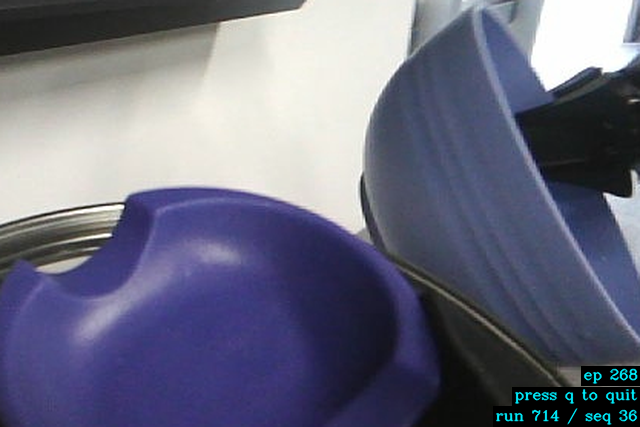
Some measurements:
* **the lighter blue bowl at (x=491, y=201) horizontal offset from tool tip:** 9.2 centimetres to the right.
